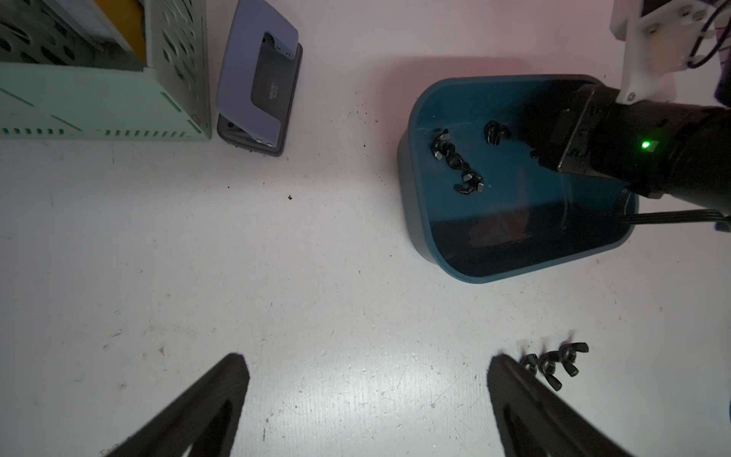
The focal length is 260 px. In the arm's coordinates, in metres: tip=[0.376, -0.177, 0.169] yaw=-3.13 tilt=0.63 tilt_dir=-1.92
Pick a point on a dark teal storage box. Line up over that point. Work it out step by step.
Dark teal storage box: at (539, 221)
Where the gripper would land: (325, 300)
Gap right in the image ≈ 0.254 m
Gap up in the image ≈ 0.078 m
Image right, in the arm's axes = (cos(yaw), sin(yaw)) = (cos(-3.13), sin(-3.13)) = (-1.000, -0.012)
Image up, in the arm's axes = (-sin(yaw), cos(yaw)) = (0.012, -1.000)
Move = gap right · image right + gap up · image up = 0.254 · (-1.000, -0.012) + 0.078 · (0.012, -1.000) = (-0.253, -0.081) m
Goal = tip + move = (0.376, -0.177) + (-0.253, -0.081) = (0.123, -0.258) m
Length of the move = √((-0.253)² + (-0.081)²) = 0.266 m
Lined up before the move (within 0.02 m)? 0.266 ≥ 0.02, so no
